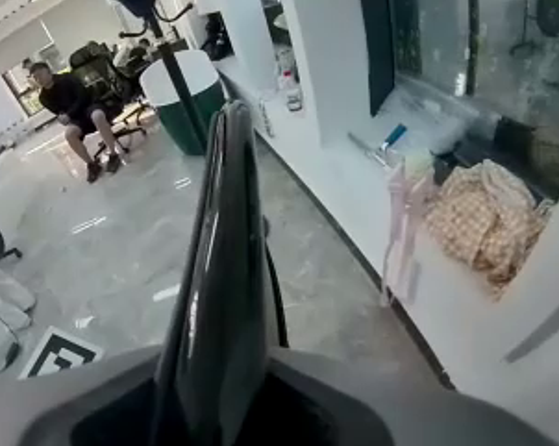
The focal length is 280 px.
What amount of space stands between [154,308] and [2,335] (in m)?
1.197

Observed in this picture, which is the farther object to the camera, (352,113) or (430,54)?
(352,113)

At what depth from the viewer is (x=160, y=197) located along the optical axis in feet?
6.306

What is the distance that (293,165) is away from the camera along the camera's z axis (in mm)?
1607

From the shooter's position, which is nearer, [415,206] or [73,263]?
[415,206]

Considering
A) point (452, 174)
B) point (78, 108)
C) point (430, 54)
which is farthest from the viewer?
point (78, 108)

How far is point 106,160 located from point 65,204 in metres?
0.673

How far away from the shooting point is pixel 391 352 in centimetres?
97.1

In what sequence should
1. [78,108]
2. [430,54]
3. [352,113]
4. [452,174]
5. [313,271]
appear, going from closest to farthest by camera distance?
[452,174] → [430,54] → [352,113] → [313,271] → [78,108]

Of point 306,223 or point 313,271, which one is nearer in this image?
point 313,271

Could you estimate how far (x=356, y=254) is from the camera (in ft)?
4.128

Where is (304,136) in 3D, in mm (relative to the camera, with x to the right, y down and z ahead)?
(119, -385, 1243)

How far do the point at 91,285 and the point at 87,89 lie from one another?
2.146 m

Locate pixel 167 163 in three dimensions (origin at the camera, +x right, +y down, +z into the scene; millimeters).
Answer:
(-961, -522, 2277)

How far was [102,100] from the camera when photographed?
2343 millimetres

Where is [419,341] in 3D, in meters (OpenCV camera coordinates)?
(0.496, 0.405, 0.943)

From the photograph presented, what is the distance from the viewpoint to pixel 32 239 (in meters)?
1.899

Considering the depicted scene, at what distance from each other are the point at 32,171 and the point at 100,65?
5.687 feet

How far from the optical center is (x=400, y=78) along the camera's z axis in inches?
39.89

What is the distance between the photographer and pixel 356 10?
32.20 inches

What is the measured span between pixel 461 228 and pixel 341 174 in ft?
1.710

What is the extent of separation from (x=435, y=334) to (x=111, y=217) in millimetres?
2070

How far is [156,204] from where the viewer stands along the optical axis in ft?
6.126
